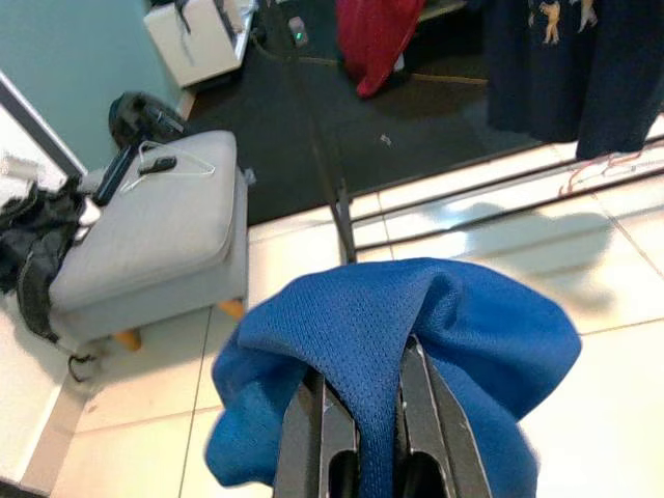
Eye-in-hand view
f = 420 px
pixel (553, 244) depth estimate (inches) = 39.5
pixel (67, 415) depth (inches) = 40.5
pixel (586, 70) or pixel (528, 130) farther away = pixel (528, 130)
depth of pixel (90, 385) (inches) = 43.6
